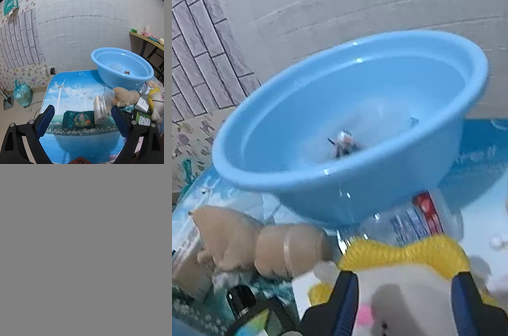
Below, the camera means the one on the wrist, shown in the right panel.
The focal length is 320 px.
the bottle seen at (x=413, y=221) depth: 206 mm
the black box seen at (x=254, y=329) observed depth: 196 mm
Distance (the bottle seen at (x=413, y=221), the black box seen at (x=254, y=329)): 136 mm
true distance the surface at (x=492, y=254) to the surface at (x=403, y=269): 87 mm
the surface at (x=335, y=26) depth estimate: 729 mm
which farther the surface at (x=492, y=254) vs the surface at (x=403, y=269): the surface at (x=492, y=254)
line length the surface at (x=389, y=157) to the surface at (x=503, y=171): 140 mm
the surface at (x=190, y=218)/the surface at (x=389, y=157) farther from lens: the surface at (x=190, y=218)
